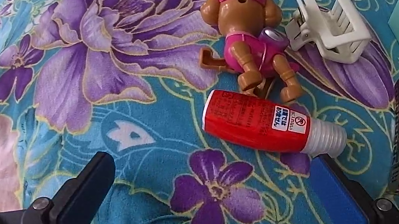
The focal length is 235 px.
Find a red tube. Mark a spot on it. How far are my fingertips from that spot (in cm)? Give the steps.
Where the fingertips would meet: pixel (210, 146), depth ≈ 13.1 cm
Red tube: pixel (267, 121), depth ≈ 10.7 cm
Forward = object depth - fingertip depth = 10.7 - 13.1 = -2.4 cm
Right of the fingertips ≈ 2.7 cm
Down from the fingertips ≈ -1.8 cm
Distance = sqrt(forward^2 + right^2 + down^2) = sqrt((-2.4)^2 + 2.7^2 + (-1.8)^2) = 4.0 cm
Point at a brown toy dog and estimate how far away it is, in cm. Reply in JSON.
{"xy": [248, 41], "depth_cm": 12.6}
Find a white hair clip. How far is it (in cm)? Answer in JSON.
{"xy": [328, 29], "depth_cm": 13.2}
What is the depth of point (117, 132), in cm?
12.9
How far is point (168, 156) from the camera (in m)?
0.12
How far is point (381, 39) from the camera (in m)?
0.15
